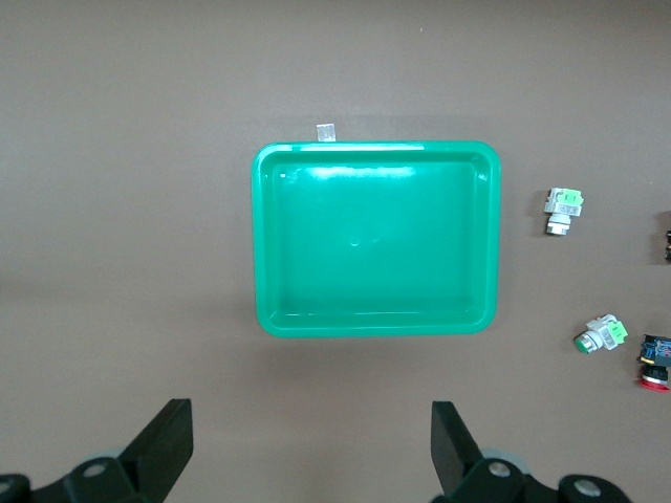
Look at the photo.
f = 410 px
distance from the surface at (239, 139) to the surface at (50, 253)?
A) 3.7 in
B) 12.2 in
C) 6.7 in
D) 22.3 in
B
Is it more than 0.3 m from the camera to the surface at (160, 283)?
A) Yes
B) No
A
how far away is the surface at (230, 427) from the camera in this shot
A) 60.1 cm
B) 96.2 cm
A
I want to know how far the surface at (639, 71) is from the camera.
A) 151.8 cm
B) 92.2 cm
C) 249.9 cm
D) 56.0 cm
D
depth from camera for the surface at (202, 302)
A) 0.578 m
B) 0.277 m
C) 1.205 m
A
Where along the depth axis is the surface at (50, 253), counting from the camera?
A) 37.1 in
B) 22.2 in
B
